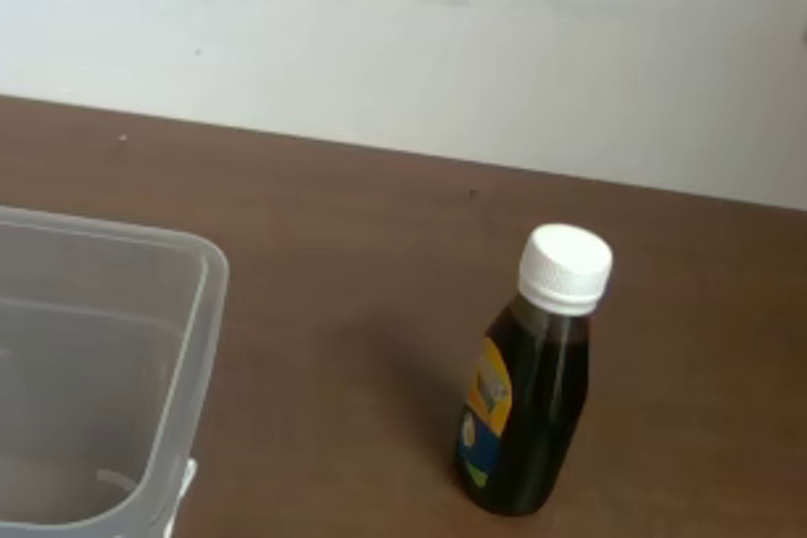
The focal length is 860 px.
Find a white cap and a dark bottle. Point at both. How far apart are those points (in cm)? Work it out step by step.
White cap: pixel (570, 257), depth ~ 29.4 cm
Dark bottle: pixel (523, 412), depth ~ 31.3 cm
Difference in the image plane ~ 5.9 cm
Depth difference = 31.3 - 29.4 = 1.9 cm
Distance = sqrt(difference in the image plane**2 + depth difference**2) = sqrt(5.9**2 + 1.9**2) = 6.2 cm
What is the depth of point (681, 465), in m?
0.383
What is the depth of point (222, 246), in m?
0.483
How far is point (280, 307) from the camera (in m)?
0.438
